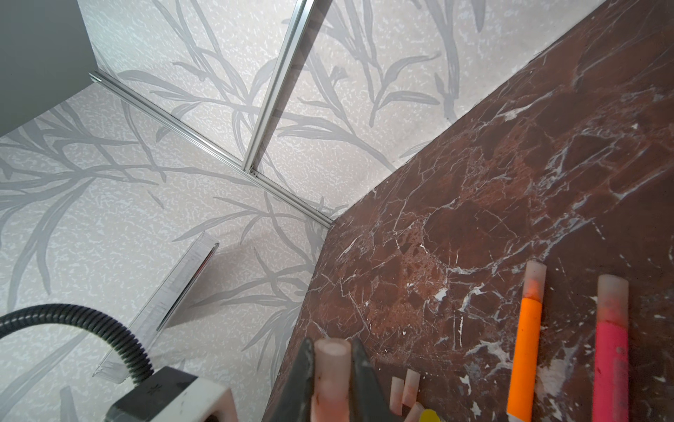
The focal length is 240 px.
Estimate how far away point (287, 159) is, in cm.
83.6
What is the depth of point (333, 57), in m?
0.549
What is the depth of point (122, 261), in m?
0.662
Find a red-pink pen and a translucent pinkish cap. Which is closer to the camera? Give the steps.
Red-pink pen: pixel (609, 331), depth ≈ 17.1 cm
Translucent pinkish cap: pixel (534, 273), depth ≈ 23.1 cm
Comparison: 17.1 < 23.1
Closer: red-pink pen
